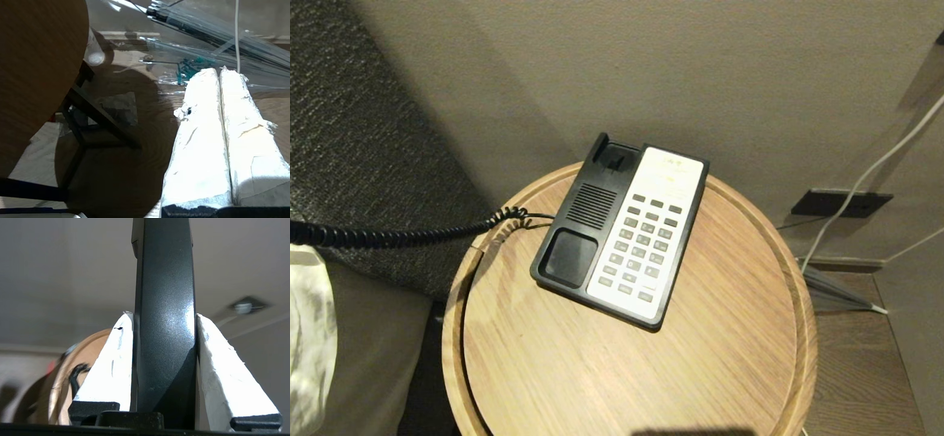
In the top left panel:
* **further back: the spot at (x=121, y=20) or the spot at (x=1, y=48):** The spot at (x=121, y=20).
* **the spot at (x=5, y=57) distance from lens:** 26 centimetres.
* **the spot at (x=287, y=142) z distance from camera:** 68 centimetres.
